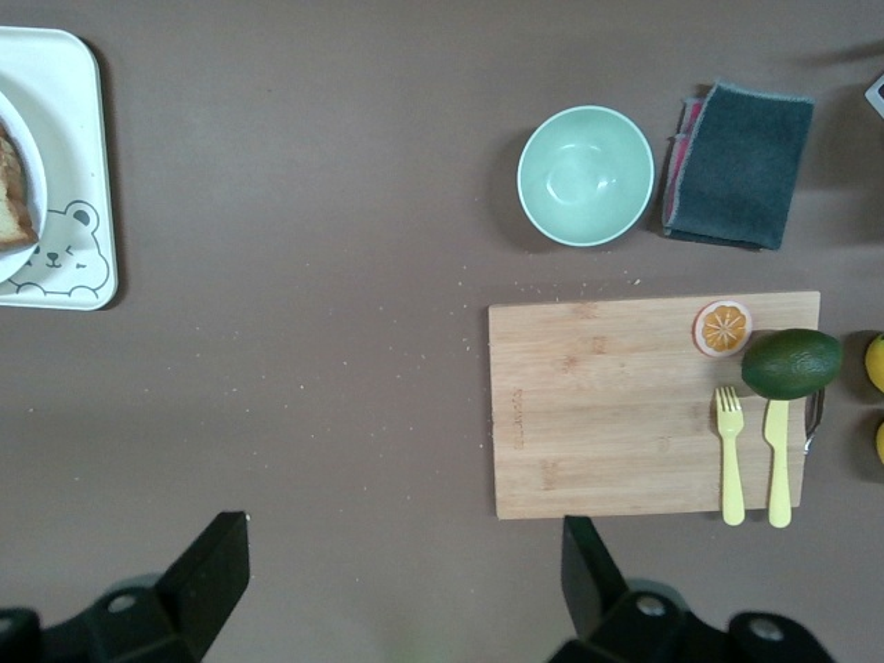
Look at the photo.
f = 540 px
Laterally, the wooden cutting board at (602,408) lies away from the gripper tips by 7.0in right.
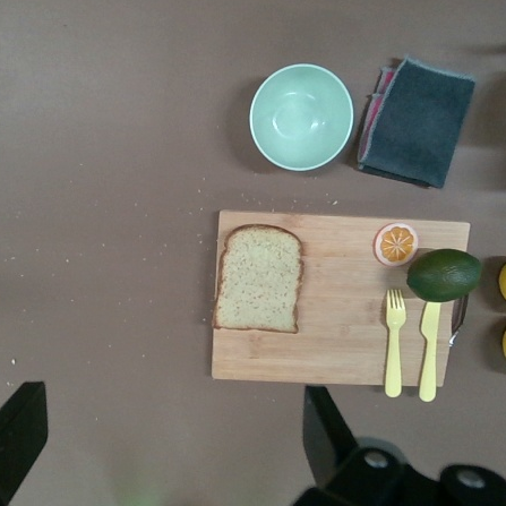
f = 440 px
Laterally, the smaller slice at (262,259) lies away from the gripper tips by 3.4in right.
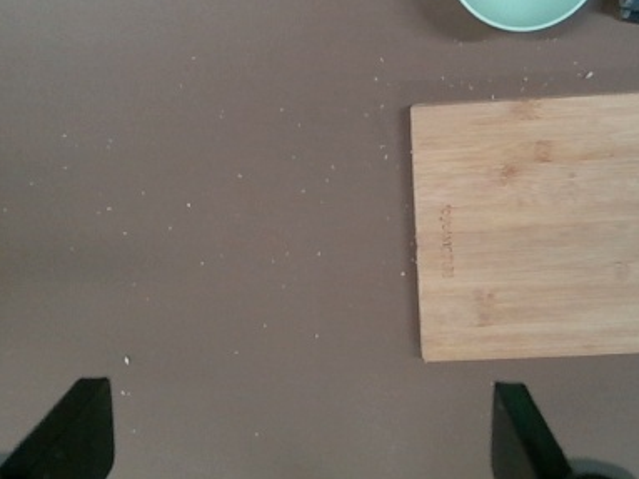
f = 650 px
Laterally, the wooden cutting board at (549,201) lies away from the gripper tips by 7.2in right.
